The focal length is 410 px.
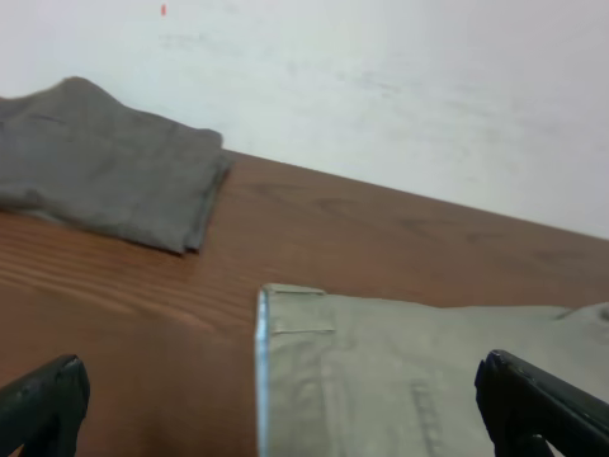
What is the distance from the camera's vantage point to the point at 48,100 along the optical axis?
16.86 inches

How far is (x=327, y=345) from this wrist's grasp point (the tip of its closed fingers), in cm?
24.3

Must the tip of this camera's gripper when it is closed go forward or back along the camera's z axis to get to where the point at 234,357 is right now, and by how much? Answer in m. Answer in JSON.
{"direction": "forward", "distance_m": 0.201}

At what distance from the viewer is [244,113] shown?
56.0 cm

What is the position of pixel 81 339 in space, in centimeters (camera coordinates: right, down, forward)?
(-15.3, 7.6, 27.4)

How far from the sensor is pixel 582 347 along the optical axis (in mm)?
417

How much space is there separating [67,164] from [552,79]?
1.887ft

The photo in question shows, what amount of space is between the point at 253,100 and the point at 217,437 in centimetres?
42.7

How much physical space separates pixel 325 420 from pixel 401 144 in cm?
41.1

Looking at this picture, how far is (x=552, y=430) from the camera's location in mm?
71

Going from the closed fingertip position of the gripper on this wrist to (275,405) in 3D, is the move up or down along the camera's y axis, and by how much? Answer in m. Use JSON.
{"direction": "down", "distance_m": 0.084}

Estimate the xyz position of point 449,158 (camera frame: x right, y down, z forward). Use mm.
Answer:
(204, -99, 592)

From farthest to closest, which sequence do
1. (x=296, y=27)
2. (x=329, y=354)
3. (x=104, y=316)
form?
(x=296, y=27) → (x=329, y=354) → (x=104, y=316)

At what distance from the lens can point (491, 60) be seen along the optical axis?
523 mm

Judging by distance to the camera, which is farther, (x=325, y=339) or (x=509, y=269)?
(x=509, y=269)

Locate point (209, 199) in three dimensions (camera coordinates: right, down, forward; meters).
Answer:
(-0.104, -0.031, 0.447)

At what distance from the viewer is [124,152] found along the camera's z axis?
0.424 meters

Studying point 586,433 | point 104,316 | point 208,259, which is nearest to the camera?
point 586,433

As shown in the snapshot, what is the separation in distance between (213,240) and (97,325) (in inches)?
5.68

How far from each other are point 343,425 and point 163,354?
0.431ft

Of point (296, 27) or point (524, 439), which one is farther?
point (296, 27)

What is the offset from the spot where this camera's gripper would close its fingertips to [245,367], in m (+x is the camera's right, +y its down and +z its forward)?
(-0.037, 0.065, 0.197)

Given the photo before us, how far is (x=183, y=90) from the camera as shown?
543 millimetres

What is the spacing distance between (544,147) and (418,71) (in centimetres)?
21.4

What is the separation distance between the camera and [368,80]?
53.6cm

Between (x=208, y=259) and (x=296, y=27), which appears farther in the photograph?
(x=296, y=27)

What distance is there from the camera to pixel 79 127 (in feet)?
1.371
